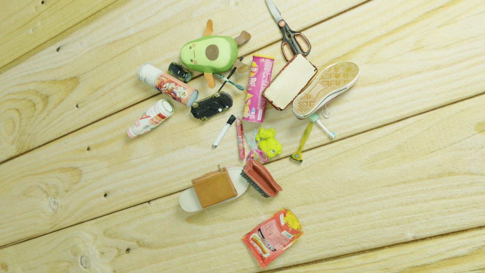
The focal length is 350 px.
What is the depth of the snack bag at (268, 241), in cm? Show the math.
Opposite edges: (251, 253), (297, 219)
Real size ~ 19.0 cm
Size in pixels = sqrt((297 - 251)**2 + (253 - 219)**2) = 57 px
Depth = focal length * real size / size in pixels = 350 * 19.0 / 57 = 116.7 cm
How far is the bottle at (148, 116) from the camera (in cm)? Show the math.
Opposite edges: (129, 136), (170, 103)
Real size ~ 19.1 cm
Size in pixels = sqrt((170 - 129)**2 + (136 - 103)**2) = 53 px
Depth = focal length * real size / size in pixels = 350 * 19.1 / 53 = 126.1 cm
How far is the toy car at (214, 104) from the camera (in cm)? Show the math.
Opposite edges: (192, 115), (231, 96)
Real size ~ 14.4 cm
Size in pixels = sqrt((231 - 192)**2 + (115 - 96)**2) = 43 px
Depth = focal length * real size / size in pixels = 350 * 14.4 / 43 = 117.2 cm
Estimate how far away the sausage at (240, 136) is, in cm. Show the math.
Opposite edges: (238, 117), (242, 160)
Real size ~ 14.5 cm
Size in pixels = sqrt((242 - 238)**2 + (160 - 117)**2) = 43 px
Depth = focal length * real size / size in pixels = 350 * 14.5 / 43 = 118.0 cm
